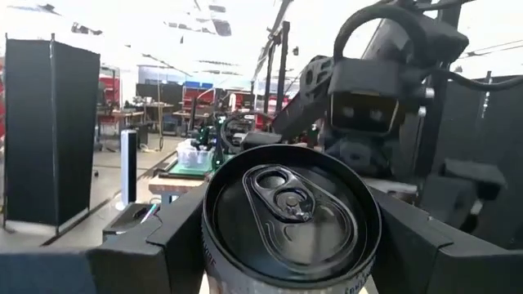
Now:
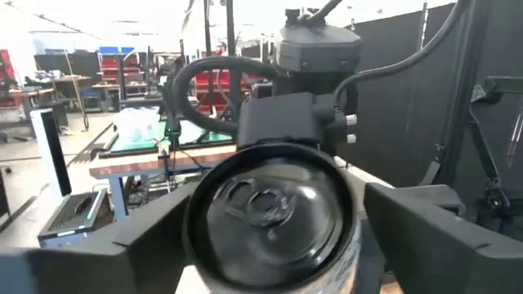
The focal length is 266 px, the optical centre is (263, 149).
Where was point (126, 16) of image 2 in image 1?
[209, 60]
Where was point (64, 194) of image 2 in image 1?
[129, 201]
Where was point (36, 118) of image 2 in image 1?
[124, 136]
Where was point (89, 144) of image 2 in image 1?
[159, 163]
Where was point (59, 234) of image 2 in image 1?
[117, 232]
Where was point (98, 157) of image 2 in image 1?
[158, 176]
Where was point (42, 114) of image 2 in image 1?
[129, 134]
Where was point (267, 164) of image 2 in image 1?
moved
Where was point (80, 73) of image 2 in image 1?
[166, 101]
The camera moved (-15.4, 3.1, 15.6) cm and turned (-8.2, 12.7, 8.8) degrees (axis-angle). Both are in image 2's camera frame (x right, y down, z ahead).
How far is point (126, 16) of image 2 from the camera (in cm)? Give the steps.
Same point in image 1: (209, 60)
Lens distortion: small
Without the rotation = (209, 60) rotated by (8.2, -12.7, -8.8) degrees = (119, 21)
Shift in x = 119 − 126 = -7 px, too small to triangulate
Estimated depth ≈ 437.3 cm
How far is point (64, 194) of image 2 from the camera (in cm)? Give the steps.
Same point in image 1: (129, 201)
Lens distortion: small
Without the rotation = (129, 201) rotated by (8.2, -12.7, -8.8) degrees = (58, 194)
Shift in x = 58 − 64 = -6 px, too small to triangulate
Estimated depth ≈ 255.5 cm
